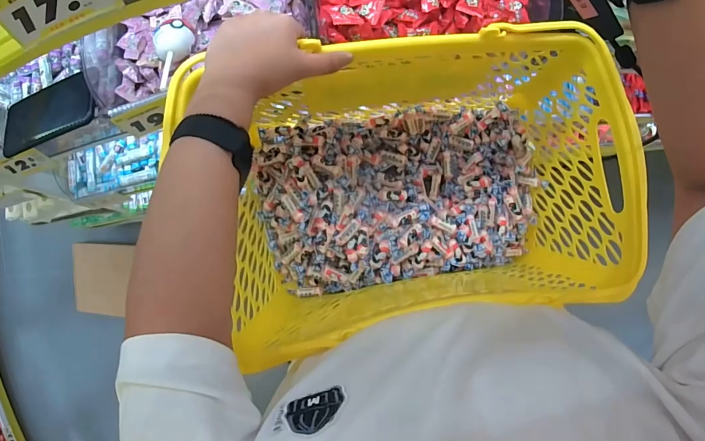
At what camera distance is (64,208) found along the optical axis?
2.651 feet

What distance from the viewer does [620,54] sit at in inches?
8.66

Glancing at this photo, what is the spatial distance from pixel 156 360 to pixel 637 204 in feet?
1.530

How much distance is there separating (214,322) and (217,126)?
0.147m

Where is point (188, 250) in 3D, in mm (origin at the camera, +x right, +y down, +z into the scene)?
(-108, 20, 252)

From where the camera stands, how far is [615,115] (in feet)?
1.210

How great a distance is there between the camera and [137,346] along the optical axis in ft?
0.712

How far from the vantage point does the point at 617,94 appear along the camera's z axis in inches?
14.17

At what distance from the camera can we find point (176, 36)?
0.371 metres

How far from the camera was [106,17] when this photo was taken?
0.693 feet

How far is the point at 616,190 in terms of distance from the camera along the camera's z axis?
0.395m

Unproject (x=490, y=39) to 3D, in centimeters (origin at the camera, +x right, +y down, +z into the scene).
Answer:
(13.6, -18.1, 36.0)

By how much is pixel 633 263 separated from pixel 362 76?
0.365 metres

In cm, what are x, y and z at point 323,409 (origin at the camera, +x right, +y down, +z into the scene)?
(-1.8, 11.0, 21.9)

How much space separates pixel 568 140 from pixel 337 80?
30.4 centimetres

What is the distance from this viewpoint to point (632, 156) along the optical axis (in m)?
0.363
